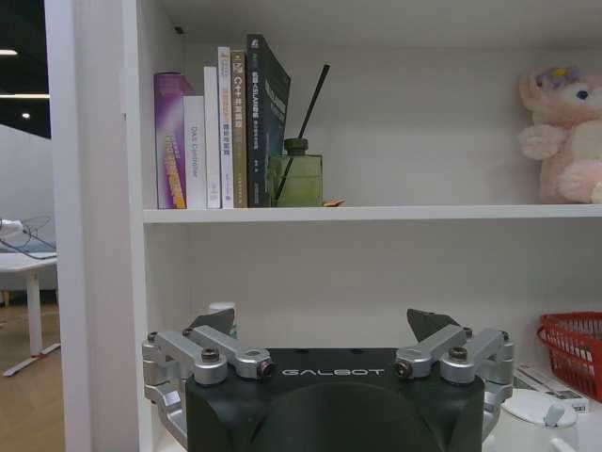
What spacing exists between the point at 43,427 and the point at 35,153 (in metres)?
3.814

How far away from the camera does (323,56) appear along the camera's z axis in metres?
0.730

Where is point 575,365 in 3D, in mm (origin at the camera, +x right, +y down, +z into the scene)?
(502, 248, 677)

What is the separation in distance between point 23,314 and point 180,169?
4.345 meters

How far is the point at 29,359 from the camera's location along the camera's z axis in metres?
2.630

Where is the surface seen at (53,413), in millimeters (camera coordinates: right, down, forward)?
(-1340, 980, 1970)

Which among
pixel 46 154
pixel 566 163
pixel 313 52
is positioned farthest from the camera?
pixel 46 154

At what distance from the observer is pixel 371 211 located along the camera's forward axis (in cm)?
51.2

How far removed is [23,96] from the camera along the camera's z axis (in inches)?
139.22

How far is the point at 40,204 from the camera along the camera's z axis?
4.500 m

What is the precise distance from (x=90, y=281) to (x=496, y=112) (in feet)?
2.931

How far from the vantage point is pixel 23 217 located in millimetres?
4200

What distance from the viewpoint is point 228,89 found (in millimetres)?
544

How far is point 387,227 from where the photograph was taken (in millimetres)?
758

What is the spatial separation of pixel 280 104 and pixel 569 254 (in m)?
0.679

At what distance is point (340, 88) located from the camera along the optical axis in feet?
2.417

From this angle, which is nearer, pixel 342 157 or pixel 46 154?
pixel 342 157

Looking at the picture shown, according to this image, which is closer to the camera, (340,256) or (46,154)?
(340,256)

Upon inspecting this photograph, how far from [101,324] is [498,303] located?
0.824m

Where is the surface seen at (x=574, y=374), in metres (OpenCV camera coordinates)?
(0.508, 0.267, 0.686)

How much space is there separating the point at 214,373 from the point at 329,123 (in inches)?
26.35

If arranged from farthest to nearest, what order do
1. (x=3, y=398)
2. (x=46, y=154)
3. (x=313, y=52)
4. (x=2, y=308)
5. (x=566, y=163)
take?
(x=46, y=154), (x=2, y=308), (x=3, y=398), (x=313, y=52), (x=566, y=163)

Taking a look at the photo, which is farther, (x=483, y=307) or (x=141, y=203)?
(x=483, y=307)
